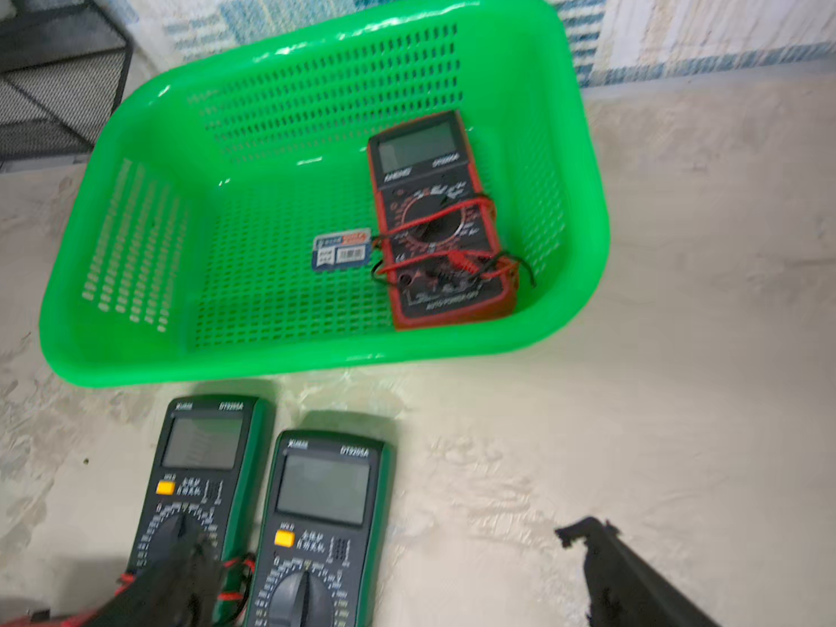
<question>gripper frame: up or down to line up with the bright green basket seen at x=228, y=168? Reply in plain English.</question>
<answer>Go up.</answer>
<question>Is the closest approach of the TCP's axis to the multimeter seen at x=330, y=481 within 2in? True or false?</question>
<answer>False.</answer>
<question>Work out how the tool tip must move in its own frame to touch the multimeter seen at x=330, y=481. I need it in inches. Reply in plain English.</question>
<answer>Move 1.8in left, 4.4in down and 5.1in forward.</answer>
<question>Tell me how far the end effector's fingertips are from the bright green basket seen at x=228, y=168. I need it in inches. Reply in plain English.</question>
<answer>Roughly 16.4in.</answer>
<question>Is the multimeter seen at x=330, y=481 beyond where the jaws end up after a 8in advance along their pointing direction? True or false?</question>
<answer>False.</answer>
